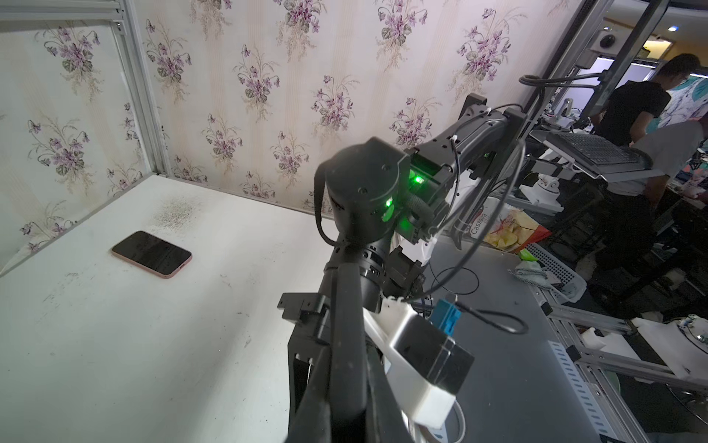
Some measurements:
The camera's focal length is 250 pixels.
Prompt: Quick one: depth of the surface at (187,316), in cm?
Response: About 48.6 centimeters

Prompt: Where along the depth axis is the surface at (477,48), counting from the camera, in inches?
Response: About 23.8 inches

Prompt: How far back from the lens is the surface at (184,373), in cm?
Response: About 41.5 centimeters

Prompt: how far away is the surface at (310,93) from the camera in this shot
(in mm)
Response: About 695 millimeters

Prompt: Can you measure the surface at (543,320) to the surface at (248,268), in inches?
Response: About 31.5 inches

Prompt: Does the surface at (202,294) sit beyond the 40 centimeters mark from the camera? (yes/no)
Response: Yes

